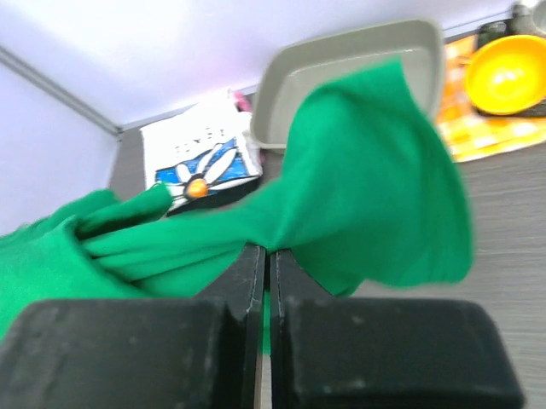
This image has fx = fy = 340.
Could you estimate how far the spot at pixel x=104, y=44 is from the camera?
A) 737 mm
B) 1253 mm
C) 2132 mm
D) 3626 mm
A
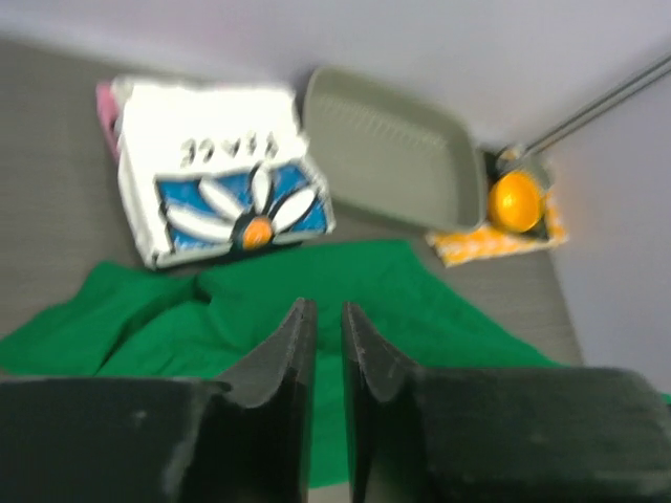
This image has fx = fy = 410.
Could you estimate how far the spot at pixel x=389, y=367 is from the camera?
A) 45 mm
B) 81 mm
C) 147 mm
B
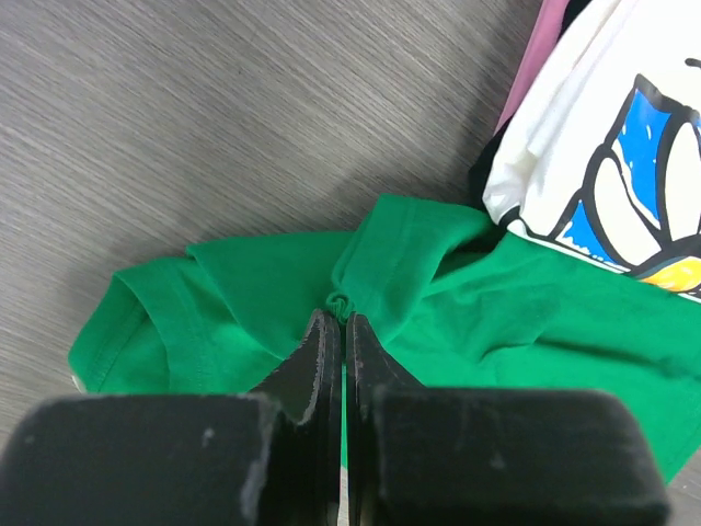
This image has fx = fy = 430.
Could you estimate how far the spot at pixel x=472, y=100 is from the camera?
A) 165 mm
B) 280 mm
B
